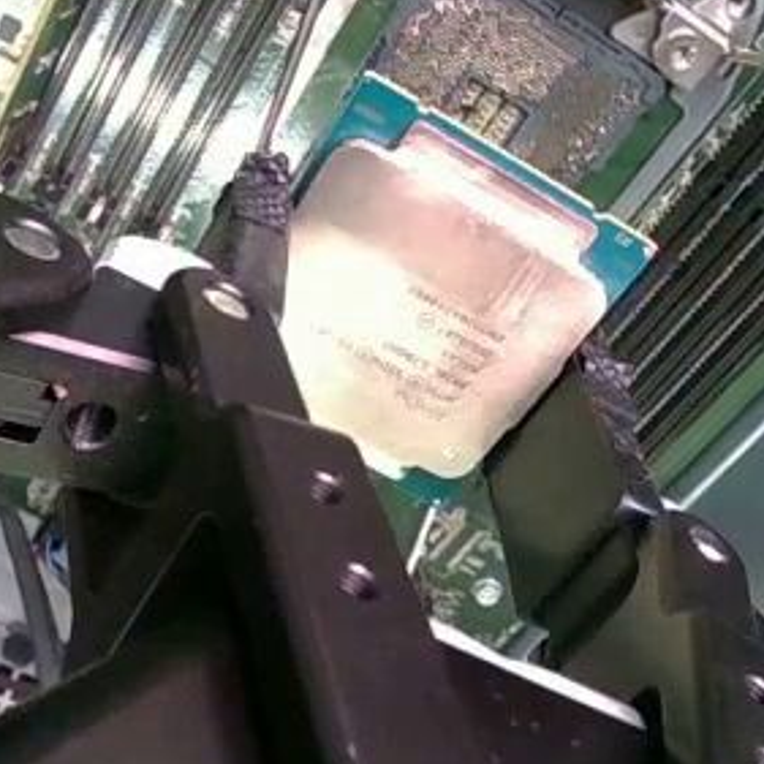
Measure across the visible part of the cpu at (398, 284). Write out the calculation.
Actual size ≈ 4.2 cm
Edges: (290, 218), (550, 376)
Size in the image = sqrt((550 - 290)^2 + (376 - 218)^2) = 304 px
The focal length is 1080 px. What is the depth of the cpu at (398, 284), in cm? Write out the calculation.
Depth = focal length * actual size / size in the image = 1080 * 4.2 / 304 = 14.9 cm
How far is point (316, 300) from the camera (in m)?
0.142
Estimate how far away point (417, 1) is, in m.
0.201
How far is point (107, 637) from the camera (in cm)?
9.6
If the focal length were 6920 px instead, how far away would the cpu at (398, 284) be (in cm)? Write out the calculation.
Depth = focal length * actual size / size in the image = 6920 * 4.2 / 304 = 95.6 cm
